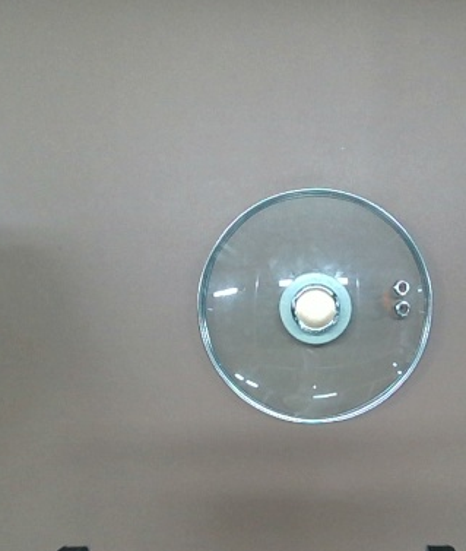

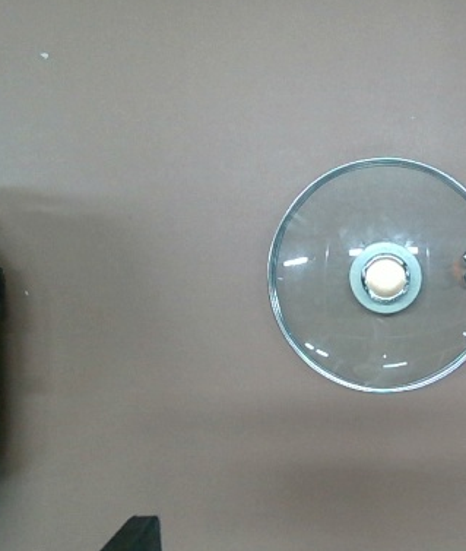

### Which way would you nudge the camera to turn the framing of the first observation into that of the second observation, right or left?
left

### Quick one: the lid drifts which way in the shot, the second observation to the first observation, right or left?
left

